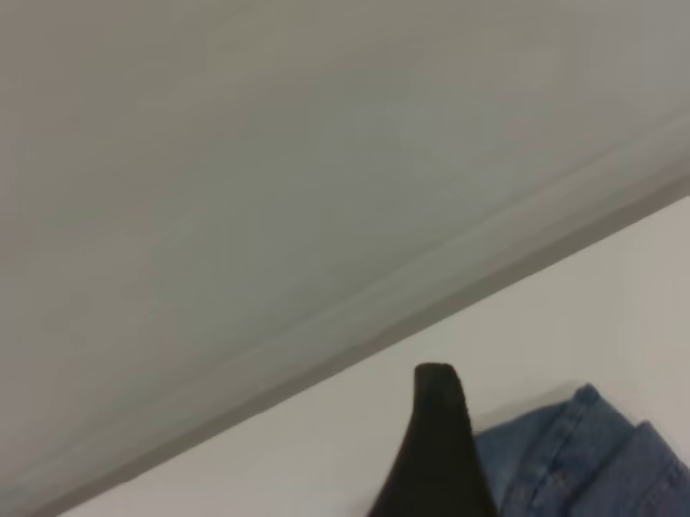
The photo places the surface at <288, 93> at a depth of 48 cm.
From where the picture was taken, the surface at <345, 436> is about 68 cm away.
The surface at <113, 472> lies at roughly 71 cm from the camera.
The depth of the surface at <151, 458> is 71 cm.
The straight-line distance between the surface at <288, 93> and the surface at <345, 436> is 37 cm.
The surface at <474, 281> has a depth from the camera of 79 cm.
The surface at <97, 66> is at a depth of 40 cm.
